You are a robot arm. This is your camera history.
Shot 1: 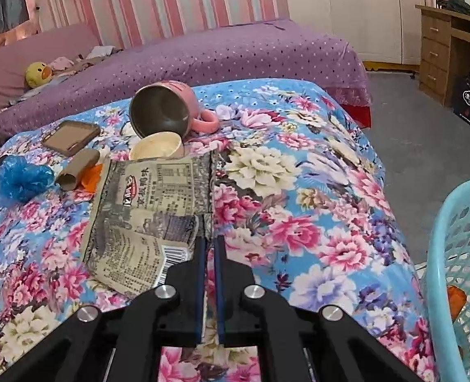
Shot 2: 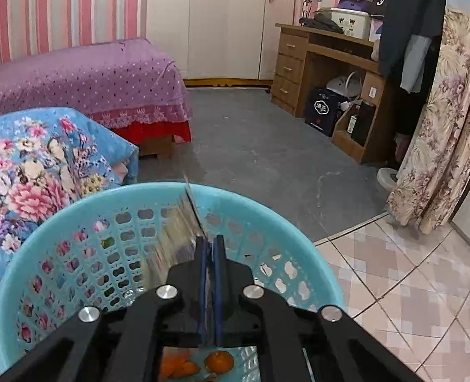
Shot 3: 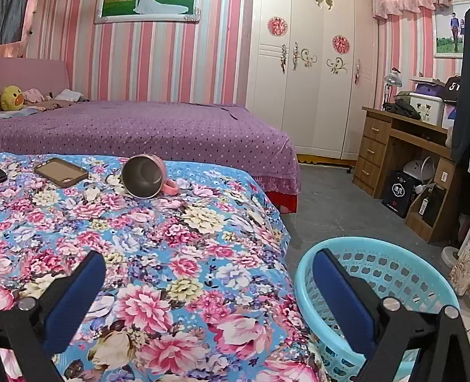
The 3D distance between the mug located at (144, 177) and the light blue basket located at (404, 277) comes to 48.7 centimeters.
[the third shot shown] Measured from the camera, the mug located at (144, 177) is 43.6 centimeters away.
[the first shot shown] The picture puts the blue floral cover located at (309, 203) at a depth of 18.5 centimeters.
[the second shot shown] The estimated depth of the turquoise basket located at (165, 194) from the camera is 23.8 centimeters.
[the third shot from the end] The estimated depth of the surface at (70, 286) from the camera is 15.2 centimeters.
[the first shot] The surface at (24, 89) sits 134.9 centimeters from the camera.
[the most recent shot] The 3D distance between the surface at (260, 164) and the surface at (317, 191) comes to 97.2 centimeters.
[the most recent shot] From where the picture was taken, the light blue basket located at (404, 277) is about 32.9 centimeters away.
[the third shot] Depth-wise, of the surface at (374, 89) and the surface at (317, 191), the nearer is the surface at (317, 191).
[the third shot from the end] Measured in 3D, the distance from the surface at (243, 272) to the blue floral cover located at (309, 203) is 10.6 centimeters.
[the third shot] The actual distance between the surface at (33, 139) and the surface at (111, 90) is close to 200.6 centimeters.
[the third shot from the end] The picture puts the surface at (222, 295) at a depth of 8.3 centimeters.
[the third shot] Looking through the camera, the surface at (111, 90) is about 265.2 centimeters away.
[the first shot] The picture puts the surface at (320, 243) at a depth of 15.7 centimeters.
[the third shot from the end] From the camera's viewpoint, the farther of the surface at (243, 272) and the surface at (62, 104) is the surface at (62, 104).
